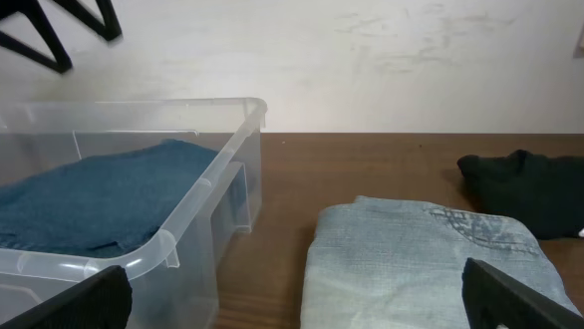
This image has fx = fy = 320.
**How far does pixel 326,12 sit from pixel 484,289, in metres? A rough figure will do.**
It's about 0.53 metres.

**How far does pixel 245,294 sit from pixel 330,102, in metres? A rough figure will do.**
It's about 0.40 metres.

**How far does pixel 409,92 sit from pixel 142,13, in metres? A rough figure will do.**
It's about 0.50 metres.

